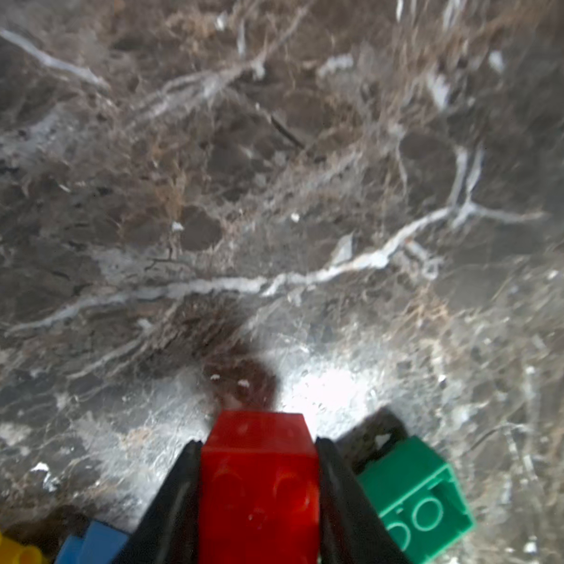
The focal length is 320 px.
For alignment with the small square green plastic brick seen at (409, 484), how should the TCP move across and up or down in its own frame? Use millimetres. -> Right 61 mm, down 37 mm.
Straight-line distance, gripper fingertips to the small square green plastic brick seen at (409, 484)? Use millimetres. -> Approx. 73 mm.
